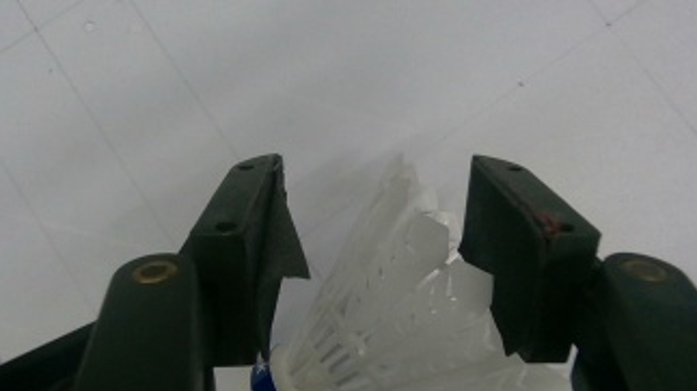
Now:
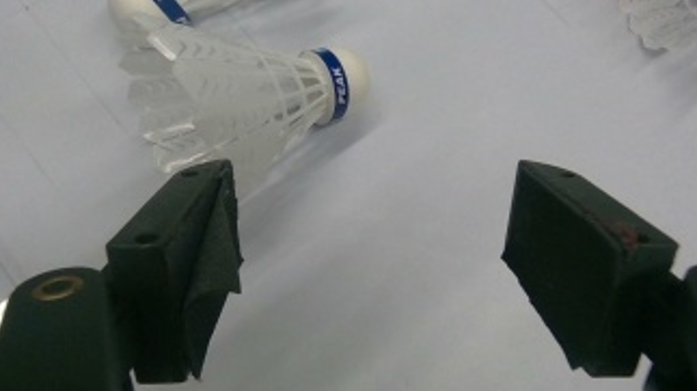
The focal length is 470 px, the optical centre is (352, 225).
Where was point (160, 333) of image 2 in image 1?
on the gripper
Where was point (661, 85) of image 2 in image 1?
out of view
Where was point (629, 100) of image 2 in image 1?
out of view
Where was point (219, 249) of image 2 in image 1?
on the gripper
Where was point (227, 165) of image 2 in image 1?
on the gripper
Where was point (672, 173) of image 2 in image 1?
out of view
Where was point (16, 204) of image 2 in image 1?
out of view
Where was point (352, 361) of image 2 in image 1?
out of view
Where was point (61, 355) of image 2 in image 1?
on the gripper
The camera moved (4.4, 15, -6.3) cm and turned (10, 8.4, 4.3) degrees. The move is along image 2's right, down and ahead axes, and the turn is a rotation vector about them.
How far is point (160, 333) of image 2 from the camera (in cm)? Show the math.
Match in image 1: it moves with the camera, so can't triangulate
Depth ~ 7.8 cm
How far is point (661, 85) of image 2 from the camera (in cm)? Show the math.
Match in image 1: out of view, so can't triangulate
Depth ~ 21.0 cm
